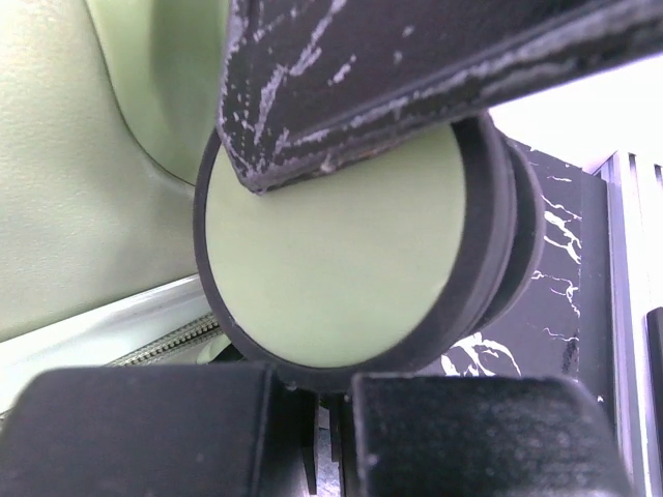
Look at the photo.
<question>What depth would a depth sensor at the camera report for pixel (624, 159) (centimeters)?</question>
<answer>about 43.5 cm</answer>
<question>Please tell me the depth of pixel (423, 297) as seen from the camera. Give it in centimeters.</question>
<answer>about 6.7 cm</answer>
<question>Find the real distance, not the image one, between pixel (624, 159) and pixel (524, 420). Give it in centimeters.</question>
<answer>about 51.7 cm</answer>
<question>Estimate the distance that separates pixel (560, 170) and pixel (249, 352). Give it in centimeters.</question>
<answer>about 41.5 cm</answer>
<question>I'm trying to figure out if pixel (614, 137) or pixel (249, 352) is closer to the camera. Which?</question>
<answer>pixel (249, 352)</answer>
